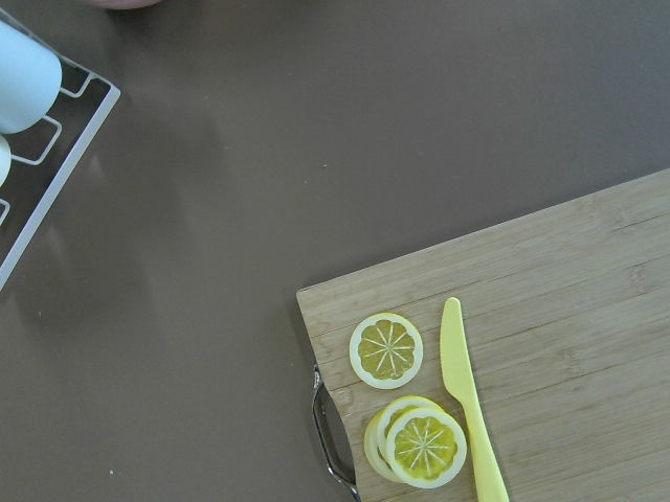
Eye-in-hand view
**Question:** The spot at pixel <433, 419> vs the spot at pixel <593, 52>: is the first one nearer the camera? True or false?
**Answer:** True

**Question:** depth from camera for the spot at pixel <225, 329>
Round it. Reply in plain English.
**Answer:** Looking through the camera, the spot at pixel <225, 329> is about 0.40 m away.

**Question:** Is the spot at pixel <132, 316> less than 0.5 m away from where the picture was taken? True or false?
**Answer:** True

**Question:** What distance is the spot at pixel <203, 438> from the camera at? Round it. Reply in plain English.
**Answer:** The camera sees the spot at pixel <203, 438> at a depth of 0.39 m.

